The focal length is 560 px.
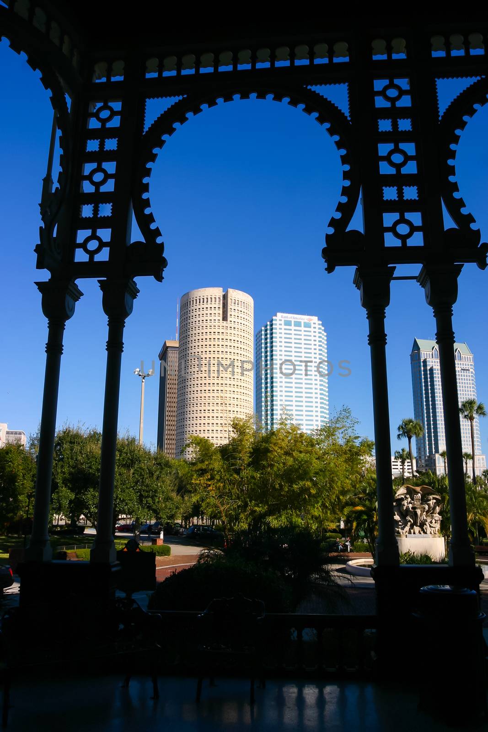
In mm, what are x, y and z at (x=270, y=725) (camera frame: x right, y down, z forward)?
(192, 2652, 4105)

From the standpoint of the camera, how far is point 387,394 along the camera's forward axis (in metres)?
5.98

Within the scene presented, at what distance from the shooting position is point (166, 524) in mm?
38688

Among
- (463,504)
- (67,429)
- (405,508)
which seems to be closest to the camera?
(463,504)

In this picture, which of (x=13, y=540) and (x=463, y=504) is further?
(x=13, y=540)

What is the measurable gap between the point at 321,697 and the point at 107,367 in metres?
3.94

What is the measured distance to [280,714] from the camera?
169 inches

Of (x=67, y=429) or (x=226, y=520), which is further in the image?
(x=67, y=429)

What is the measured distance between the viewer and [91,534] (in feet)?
150

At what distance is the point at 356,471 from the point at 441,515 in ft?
26.7

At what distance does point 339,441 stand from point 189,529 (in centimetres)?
2428

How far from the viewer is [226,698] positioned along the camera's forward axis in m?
4.64

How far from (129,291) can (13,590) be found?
1540 cm

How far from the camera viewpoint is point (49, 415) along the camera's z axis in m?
6.33

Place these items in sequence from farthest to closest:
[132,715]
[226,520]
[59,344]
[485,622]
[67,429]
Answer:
[67,429] > [226,520] > [485,622] > [59,344] > [132,715]

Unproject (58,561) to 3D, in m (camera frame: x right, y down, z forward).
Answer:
(-2.01, 2.11, 6.03)

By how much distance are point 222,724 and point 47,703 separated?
147cm

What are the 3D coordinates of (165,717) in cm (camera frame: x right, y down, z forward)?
(-60, 269, 427)

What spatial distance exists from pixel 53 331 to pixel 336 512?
21687 mm

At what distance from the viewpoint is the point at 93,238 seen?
6.79m

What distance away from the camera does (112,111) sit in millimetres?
7223

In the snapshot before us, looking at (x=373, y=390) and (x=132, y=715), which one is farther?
(x=373, y=390)

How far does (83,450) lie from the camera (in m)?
29.5
